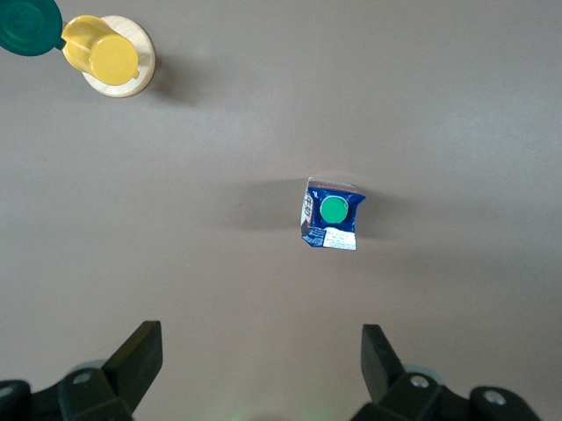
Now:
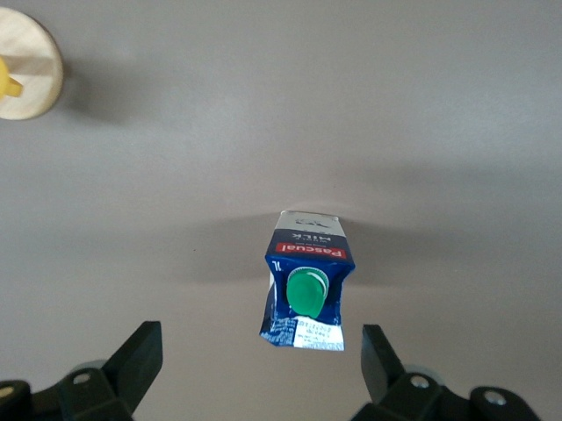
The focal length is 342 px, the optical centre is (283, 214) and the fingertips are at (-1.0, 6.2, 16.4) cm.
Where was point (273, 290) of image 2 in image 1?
[311, 212]
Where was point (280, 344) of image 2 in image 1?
[314, 245]
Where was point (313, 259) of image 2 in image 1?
[339, 192]
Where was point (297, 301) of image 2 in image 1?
[328, 215]
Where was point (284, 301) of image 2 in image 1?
[319, 215]
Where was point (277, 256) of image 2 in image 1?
[315, 188]
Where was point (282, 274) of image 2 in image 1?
[318, 200]
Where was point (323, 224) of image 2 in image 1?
[342, 183]
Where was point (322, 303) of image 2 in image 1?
[344, 217]
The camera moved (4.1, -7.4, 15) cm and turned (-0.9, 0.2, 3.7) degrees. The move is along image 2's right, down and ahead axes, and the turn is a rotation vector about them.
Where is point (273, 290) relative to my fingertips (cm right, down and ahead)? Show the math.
Match in image 1: (311, 212)
Lens distortion: small
Without the rotation = (311, 212) rotated by (0.9, -0.2, -3.7) degrees = (309, 205)
Shift in y = 205 − 290 = -85 px
Pixels from centre = 205 − 214 = -9 px
Depth = (focal length × move down − pixels from centre × move ahead) ÷ shift = (342 × (-7.4) − (-9) × 15) ÷ (-85) = (-2530.8 − (-135)) ÷ (-85) = -2395.8 ÷ (-85) = 28.2 cm
Right of the camera = (x − centre x) × depth ÷ focal length = (273 − 283) × 28.2 ÷ 342 = -0.8 cm
Down from the camera = (y − centre y) × depth ÷ focal length = (290 − 214) × 28.2 ÷ 342 = 6.3 cm
From the fingertips = (right, down, depth) − fingertips = (-0.8, 6.3, 28.2) − (-1.0, 6.2, 16.4) = (0.2, 0.1, 11.8) cm
Between the fingers? no
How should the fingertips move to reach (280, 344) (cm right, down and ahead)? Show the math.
Match in image 1: (314, 245)
Lens distortion: small
Without the rotation = (314, 245) rotated by (0.9, -0.2, -3.7) degrees = (315, 238)
Shift in y = 238 − 344 = -106 px
Pixels from centre = 238 − 214 = 24 px
Depth = (focal length × move down − pixels from centre × move ahead) ÷ shift = (342 × (-7.4) − 24 × 15) ÷ (-106) = (-2530.8 − 360) ÷ (-106) = -2890.8 ÷ (-106) = 27.3 cm
Right of the camera = (x − centre x) × depth ÷ focal length = (280 − 283) × 27.3 ÷ 342 = -0.2 cm
Down from the camera = (y − centre y) × depth ÷ focal length = (344 − 214) × 27.3 ÷ 342 = 10.4 cm
From the fingertips = (right, down, depth) − fingertips = (-0.2, 10.4, 27.3) − (-1.0, 6.2, 16.4) = (0.8, 4.2, 10.9) cm
Between the fingers? no
